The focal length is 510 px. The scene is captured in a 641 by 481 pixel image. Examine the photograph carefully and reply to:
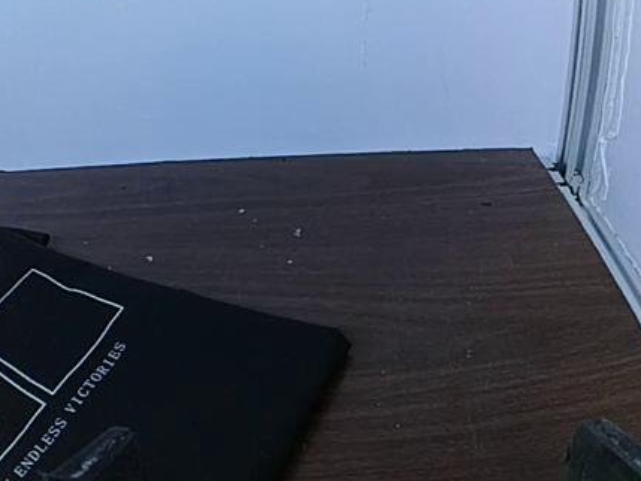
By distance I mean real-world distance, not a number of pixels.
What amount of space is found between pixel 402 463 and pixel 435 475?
1.6 centimetres

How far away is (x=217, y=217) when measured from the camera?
0.401m

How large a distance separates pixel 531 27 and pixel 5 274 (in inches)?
19.12

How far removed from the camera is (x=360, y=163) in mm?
461

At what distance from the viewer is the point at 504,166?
437 mm

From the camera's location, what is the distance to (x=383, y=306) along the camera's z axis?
30.4 centimetres

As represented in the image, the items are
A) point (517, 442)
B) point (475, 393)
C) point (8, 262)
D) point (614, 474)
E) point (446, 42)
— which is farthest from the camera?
point (446, 42)

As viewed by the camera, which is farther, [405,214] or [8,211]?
[8,211]

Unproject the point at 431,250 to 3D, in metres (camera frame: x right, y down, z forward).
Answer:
(0.076, 0.007, 0.346)

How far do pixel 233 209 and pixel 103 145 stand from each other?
0.202m

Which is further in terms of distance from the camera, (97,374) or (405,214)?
(405,214)

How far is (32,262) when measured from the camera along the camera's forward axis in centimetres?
33.6

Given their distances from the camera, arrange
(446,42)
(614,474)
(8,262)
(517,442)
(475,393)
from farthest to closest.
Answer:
(446,42) > (8,262) > (475,393) > (517,442) > (614,474)

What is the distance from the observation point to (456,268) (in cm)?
32.7

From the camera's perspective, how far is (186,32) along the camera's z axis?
17.04 inches

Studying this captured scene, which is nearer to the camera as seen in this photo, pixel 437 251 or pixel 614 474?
pixel 614 474

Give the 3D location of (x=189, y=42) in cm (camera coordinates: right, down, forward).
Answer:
(-12.5, -18.2, 43.9)

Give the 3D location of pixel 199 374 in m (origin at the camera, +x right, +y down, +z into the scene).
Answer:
(-0.064, 0.071, 0.257)

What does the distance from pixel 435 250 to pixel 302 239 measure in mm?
95

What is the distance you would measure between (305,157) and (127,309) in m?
0.244

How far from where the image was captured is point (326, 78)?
0.450m

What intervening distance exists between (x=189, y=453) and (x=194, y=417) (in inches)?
0.82

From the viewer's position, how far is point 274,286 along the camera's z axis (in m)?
0.326
